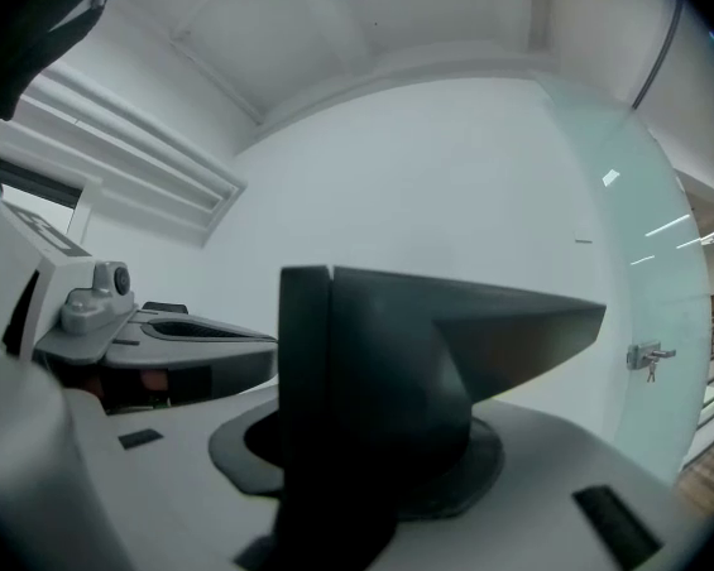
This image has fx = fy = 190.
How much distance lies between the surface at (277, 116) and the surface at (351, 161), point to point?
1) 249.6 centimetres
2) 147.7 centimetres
2
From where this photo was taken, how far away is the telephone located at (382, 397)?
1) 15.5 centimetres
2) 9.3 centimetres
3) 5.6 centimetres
3
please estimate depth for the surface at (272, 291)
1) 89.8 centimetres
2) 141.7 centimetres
1
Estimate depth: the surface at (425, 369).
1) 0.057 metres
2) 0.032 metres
1
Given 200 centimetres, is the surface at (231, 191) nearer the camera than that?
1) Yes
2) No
1
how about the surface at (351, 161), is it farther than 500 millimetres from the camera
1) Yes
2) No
1
